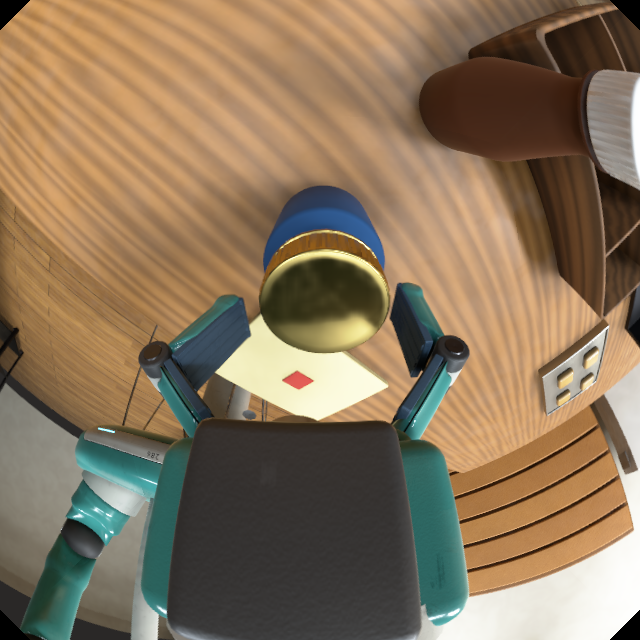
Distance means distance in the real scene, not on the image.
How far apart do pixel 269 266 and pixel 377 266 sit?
1.57 inches

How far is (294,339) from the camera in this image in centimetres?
10.9

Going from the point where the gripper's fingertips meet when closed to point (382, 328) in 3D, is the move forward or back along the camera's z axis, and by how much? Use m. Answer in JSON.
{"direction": "forward", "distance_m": 0.091}

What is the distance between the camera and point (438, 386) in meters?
0.087

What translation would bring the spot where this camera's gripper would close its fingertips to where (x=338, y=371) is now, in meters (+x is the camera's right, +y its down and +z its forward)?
(0.024, 0.060, 0.117)

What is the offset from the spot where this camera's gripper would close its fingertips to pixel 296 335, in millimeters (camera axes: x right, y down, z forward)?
(-4, 16, -28)

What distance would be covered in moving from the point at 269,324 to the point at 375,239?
0.059 metres

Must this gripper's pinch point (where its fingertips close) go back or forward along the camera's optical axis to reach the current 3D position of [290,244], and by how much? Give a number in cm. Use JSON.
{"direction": "back", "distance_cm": 4.1}

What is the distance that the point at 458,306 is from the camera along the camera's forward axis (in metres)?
0.209

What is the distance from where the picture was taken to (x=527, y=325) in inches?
8.83

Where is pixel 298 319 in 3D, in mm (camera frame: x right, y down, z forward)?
(-8, 0, 102)

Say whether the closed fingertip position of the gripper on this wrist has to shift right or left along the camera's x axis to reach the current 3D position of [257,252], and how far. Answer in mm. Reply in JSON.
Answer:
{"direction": "left", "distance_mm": 39}

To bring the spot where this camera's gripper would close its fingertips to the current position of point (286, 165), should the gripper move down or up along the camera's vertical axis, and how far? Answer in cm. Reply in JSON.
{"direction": "up", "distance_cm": 8.6}

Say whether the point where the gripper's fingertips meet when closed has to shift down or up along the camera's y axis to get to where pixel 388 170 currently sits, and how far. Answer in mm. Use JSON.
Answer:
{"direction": "up", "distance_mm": 84}

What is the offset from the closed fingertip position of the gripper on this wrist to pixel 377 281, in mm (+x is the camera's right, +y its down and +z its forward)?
(26, -4, -46)

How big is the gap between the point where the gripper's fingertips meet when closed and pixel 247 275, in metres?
0.079

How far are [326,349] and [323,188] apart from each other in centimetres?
9.1

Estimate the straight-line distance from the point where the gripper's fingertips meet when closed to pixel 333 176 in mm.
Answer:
81

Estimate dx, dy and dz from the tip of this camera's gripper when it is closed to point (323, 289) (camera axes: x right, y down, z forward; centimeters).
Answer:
(0.7, -0.2, -4.3)

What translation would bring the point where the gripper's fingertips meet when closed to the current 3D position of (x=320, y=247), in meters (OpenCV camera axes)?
(0.006, -0.014, -0.053)
